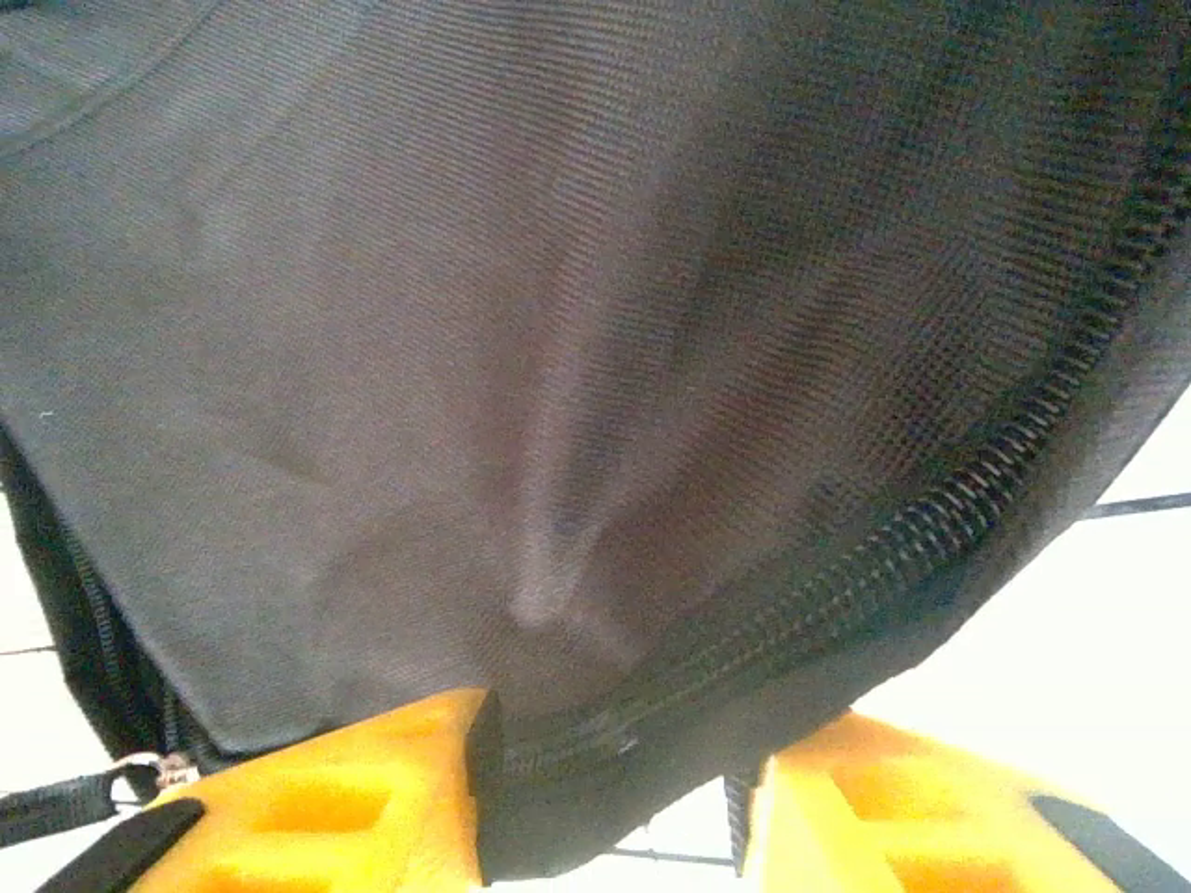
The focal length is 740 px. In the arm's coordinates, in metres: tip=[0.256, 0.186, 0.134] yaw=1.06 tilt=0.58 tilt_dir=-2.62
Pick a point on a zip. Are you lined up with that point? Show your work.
Zip: at (812, 618)
Going straight down, the gripper lands at: (611, 725)
Gap right in the picture ≈ 0.024 m
Gap up in the picture ≈ 0.018 m
Picture right, in the arm's axes = (cos(yaw), sin(yaw)) = (cos(1.06), sin(1.06)) = (0.489, 0.872)
Picture up, in the arm's axes = (-sin(yaw), cos(yaw)) = (-0.872, 0.489)
Move = gap right * picture right + gap up * picture up = 0.024 * (0.489, 0.872) + 0.018 * (-0.872, 0.489) = (-0.004, 0.030) m
Target = tip + move = (0.256, 0.186) + (-0.004, 0.030) = (0.252, 0.216) m
Distance to move = sqrt((-0.004)^2 + 0.030^2) = 0.030 m
Lined up (within 0.02 m)? 0.030 >= 0.02, so no
